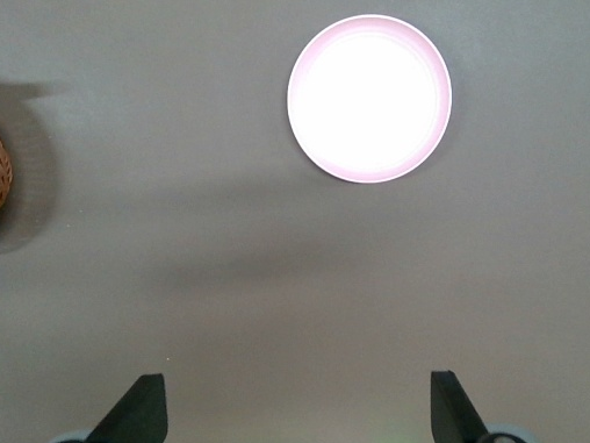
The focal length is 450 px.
(1) Report the depth value at the spot at pixel x=18, y=250.
Solution: 26.1 inches
(2) So how far away from us is the spot at pixel x=538, y=18 in this picture?
Solution: 19.8 inches
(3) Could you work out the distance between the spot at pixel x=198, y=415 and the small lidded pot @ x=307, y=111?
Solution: I can't answer that: there isn't a small lidded pot in the photo.
(4) What's the range from the camera to the pink plate?
Solution: 21.3 inches
